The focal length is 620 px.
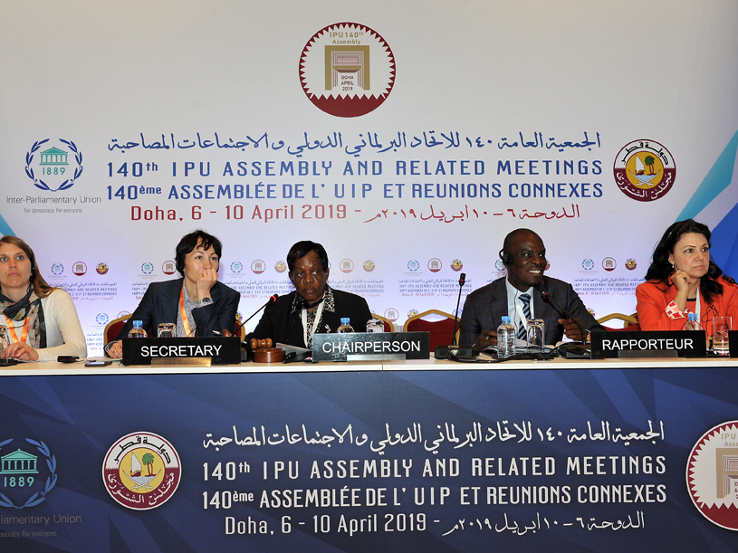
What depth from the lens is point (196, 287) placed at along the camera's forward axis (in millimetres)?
3346

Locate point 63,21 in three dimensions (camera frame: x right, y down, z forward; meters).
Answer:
(-1.99, -1.67, 3.99)

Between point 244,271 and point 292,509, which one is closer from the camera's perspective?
point 292,509

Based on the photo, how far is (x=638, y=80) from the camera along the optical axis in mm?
4122

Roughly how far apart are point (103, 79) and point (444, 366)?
10.5 feet

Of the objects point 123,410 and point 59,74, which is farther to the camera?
point 59,74

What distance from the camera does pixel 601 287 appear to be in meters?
4.17

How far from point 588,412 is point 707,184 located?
273cm

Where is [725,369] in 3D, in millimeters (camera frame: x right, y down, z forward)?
(1217, 318, 2144)

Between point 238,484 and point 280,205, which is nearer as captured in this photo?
point 238,484

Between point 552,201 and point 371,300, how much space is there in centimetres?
137

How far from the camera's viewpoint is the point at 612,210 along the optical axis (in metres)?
4.14

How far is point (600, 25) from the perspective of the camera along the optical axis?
162 inches

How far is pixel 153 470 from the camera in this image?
2019 millimetres

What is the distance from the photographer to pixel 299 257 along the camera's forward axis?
10.8 ft

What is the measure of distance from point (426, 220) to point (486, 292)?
895mm

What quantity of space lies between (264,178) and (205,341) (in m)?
2.08

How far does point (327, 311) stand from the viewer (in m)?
3.33

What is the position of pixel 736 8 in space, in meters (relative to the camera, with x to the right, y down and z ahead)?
(2.41, -1.76, 4.12)

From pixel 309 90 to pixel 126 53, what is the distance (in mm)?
1220

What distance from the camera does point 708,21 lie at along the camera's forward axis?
13.5 ft
